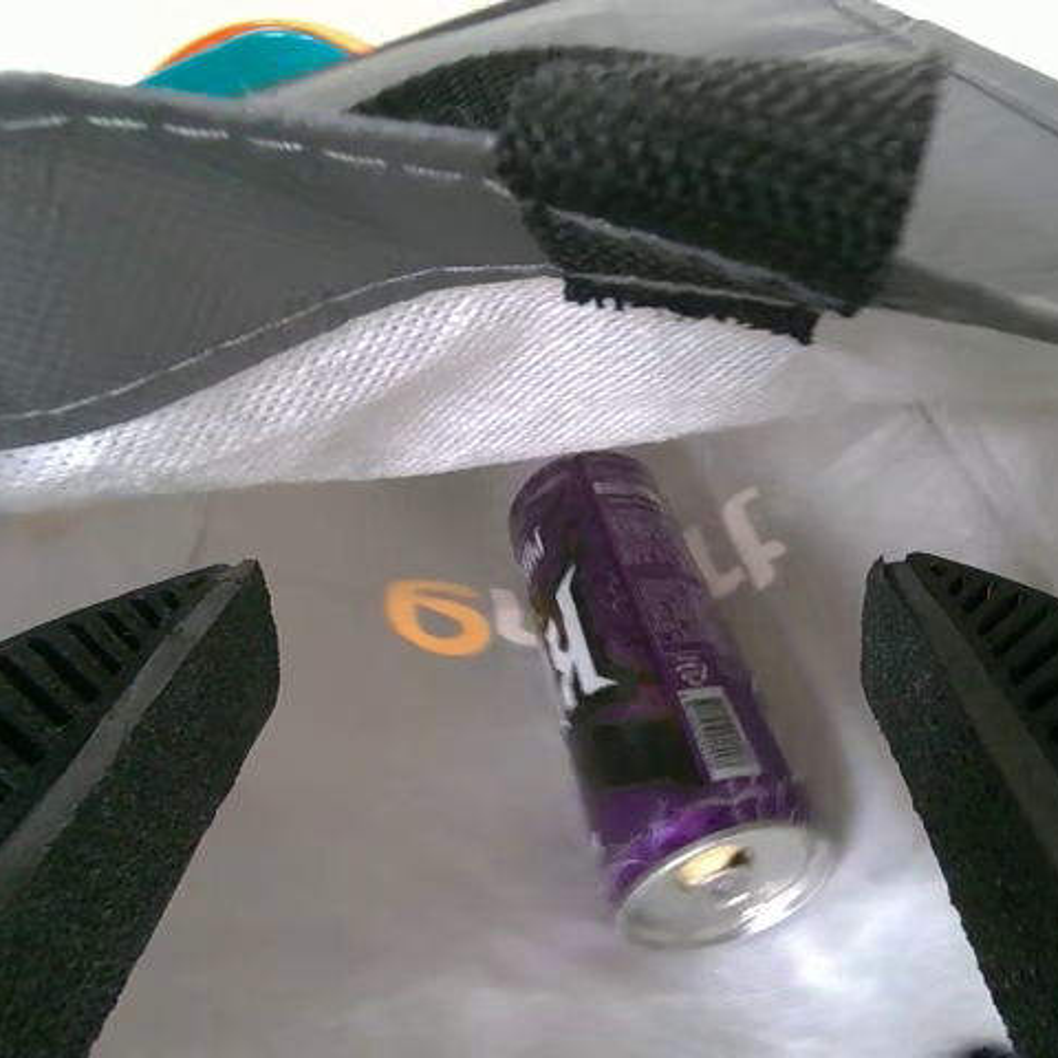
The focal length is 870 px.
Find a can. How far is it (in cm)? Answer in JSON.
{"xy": [710, 849], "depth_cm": 20.3}
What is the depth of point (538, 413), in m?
0.11
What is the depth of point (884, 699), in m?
0.11
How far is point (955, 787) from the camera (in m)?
0.09
